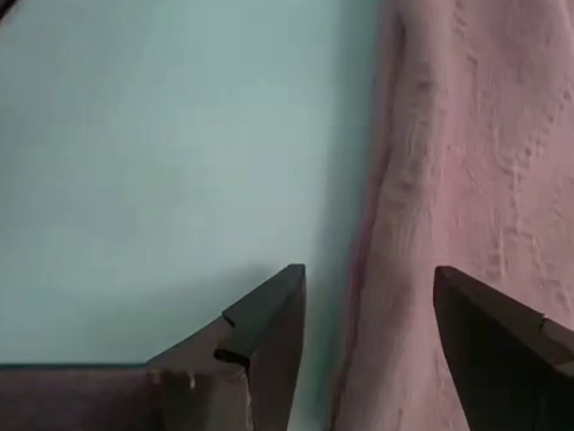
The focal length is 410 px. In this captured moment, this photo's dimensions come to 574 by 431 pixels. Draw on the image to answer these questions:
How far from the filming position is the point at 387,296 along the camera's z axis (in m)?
0.13

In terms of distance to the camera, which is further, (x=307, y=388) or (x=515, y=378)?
(x=307, y=388)

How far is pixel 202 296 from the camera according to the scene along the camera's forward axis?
0.12m

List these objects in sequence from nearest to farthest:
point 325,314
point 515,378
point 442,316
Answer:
point 515,378 → point 442,316 → point 325,314

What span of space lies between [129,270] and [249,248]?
0.03 metres

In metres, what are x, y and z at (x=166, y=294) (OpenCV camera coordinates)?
(-0.032, 0.021, 0.113)

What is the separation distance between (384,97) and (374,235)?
0.06 m

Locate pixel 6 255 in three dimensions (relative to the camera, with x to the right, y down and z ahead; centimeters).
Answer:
(-6.4, 0.9, 10.0)

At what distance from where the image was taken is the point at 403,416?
124 millimetres

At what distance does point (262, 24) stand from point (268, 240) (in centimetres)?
7.7

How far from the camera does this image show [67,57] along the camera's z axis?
0.12 m

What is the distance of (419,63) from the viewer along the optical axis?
0.15 m

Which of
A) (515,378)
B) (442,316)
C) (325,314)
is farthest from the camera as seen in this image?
(325,314)

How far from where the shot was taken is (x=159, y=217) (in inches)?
4.57

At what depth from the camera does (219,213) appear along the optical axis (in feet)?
0.41

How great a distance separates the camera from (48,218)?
10.5 cm

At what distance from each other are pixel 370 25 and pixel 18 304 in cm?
15.5

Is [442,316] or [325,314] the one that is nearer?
[442,316]

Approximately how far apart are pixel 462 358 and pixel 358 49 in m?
0.12

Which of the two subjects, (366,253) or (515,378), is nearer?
(515,378)

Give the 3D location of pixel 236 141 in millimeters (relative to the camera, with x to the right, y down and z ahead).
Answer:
(-16, -23, 131)

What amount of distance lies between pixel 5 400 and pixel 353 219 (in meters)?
0.12

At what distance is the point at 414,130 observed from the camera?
0.464 feet
